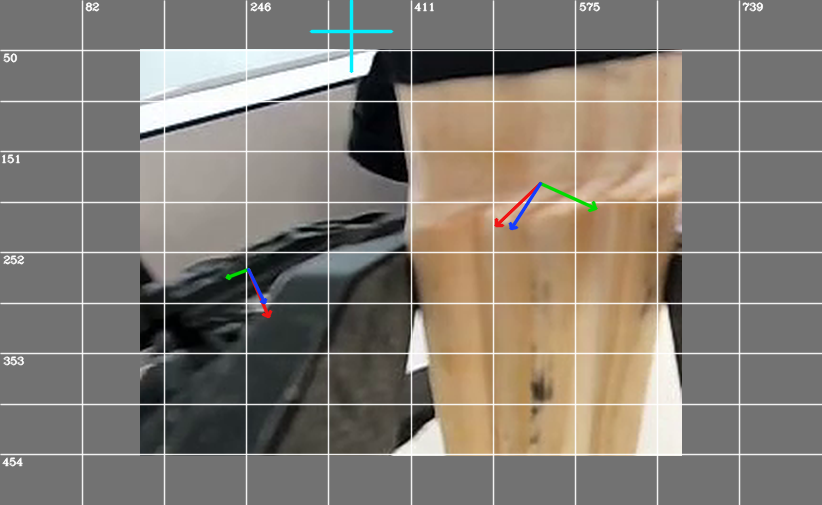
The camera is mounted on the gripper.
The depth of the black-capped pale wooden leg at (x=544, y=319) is 91 mm.
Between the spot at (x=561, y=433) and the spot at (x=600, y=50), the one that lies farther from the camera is the spot at (x=561, y=433).
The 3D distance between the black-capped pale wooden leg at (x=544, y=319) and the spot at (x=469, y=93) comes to 37 mm.
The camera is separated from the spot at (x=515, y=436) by 101 mm.
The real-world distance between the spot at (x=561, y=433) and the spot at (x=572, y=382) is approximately 11 mm.
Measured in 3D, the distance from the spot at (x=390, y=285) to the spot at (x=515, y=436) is 38 mm.
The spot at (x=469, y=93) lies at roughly 81 mm from the camera.
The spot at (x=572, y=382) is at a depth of 96 mm.
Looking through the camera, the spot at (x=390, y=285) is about 87 mm away.
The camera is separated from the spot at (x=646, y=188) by 81 mm.
